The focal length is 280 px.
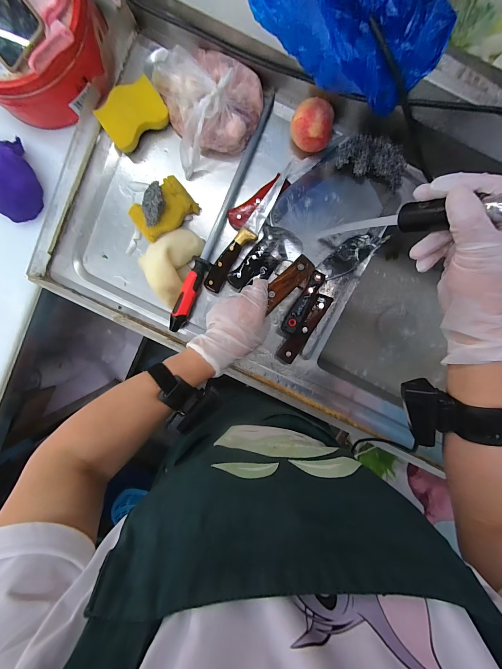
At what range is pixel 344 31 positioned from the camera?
1.122 feet

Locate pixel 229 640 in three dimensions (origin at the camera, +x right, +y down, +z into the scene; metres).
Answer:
(-0.010, 0.151, 0.137)

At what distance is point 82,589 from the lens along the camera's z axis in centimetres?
16.8

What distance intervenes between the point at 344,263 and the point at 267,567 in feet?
1.444

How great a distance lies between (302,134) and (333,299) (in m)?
0.266

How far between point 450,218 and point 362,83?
0.715 feet

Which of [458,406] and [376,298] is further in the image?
[376,298]

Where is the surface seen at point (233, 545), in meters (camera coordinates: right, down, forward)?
(-0.011, 0.129, 0.169)

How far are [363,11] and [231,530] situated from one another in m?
0.547

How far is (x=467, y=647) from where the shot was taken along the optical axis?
0.140 meters

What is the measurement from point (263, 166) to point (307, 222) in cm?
13.6

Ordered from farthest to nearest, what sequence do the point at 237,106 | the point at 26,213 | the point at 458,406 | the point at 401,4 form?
1. the point at 26,213
2. the point at 237,106
3. the point at 401,4
4. the point at 458,406

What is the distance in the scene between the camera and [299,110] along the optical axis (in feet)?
1.401

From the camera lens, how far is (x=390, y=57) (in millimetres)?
345

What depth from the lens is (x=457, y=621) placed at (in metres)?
0.149

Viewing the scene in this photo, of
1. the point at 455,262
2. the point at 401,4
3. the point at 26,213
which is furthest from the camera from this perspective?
the point at 26,213

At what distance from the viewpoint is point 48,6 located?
367 millimetres

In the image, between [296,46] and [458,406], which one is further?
[296,46]

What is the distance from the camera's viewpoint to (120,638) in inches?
5.32

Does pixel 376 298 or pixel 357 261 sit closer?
pixel 357 261

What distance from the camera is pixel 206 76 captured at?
40.7cm

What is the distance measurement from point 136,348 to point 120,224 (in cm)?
86.6

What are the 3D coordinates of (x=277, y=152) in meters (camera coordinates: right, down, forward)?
(0.046, -0.319, 0.487)
